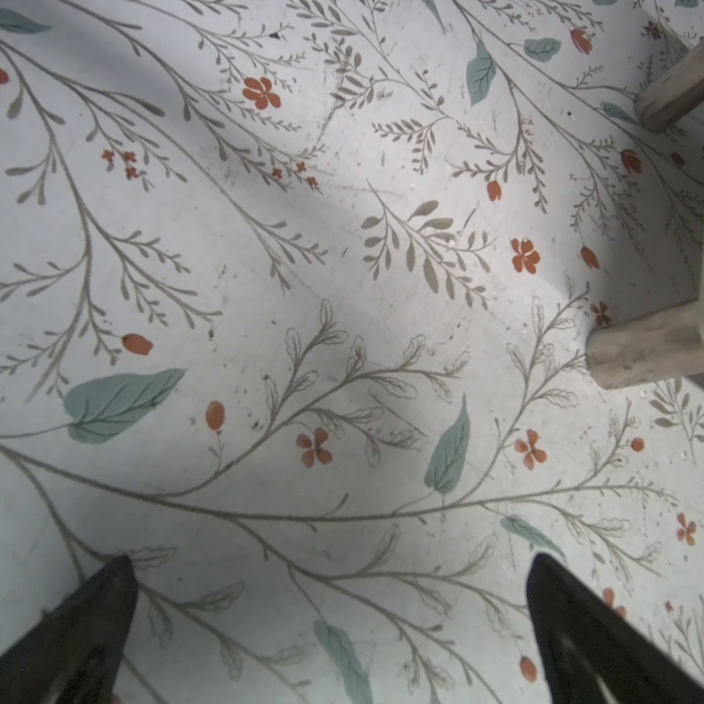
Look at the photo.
The off-center distance of the metal leg @ x=653, y=348 from the gripper centerline is 123 millimeters to the right.
The approach depth from the fingertips to the metal leg @ x=653, y=348 is about 71 millimeters.
In the wrist view, the vertical jog that puts the tool tip in line with the metal leg @ x=653, y=348 is 22 millimeters up.
